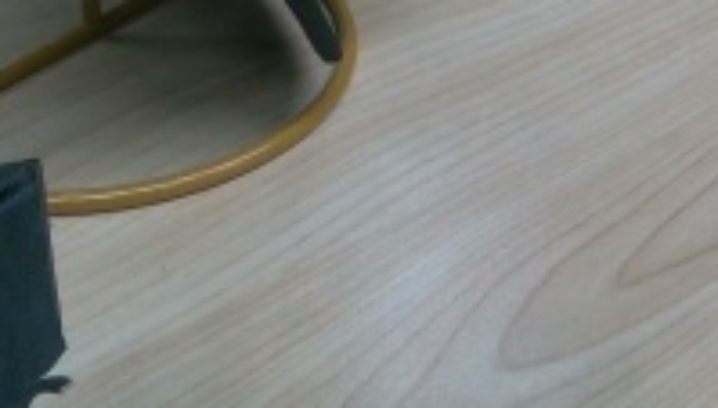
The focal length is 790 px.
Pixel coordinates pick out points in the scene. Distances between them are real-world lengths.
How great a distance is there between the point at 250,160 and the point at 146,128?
33mm

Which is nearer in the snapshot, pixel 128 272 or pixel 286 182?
pixel 128 272

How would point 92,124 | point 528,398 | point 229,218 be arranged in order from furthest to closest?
point 92,124, point 229,218, point 528,398

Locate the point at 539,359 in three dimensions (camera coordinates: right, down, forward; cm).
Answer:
(3.8, 3.3, 16.7)

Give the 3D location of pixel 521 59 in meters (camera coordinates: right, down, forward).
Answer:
(0.052, -0.047, 0.251)

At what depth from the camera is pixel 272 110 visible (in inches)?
8.73

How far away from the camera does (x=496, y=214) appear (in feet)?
0.649

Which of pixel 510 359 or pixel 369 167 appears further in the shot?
pixel 369 167

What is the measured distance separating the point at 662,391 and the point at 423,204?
0.070 m

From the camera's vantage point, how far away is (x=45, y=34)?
24.0cm

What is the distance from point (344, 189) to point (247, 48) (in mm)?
70

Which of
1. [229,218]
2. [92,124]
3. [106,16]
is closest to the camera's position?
[229,218]

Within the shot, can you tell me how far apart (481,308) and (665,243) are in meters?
0.054

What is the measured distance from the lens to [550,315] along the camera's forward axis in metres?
0.176

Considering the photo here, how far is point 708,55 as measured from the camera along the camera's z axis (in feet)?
0.860

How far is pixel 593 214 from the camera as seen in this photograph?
201 millimetres

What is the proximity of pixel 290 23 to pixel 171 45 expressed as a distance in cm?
4.0

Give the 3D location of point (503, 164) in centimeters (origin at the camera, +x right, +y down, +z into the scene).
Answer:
(3.9, -1.1, 21.2)

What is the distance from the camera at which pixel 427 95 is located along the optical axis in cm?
23.2

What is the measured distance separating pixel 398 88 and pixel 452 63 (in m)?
0.023

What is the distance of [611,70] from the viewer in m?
0.250

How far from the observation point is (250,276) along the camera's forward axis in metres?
0.177
